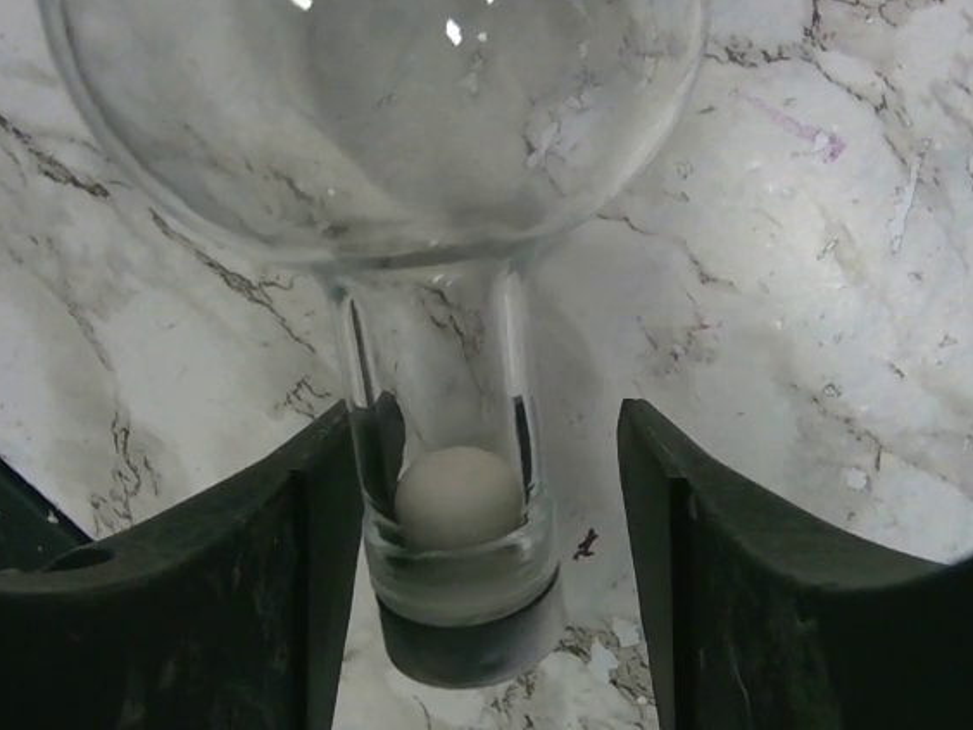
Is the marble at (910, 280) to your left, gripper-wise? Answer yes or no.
no
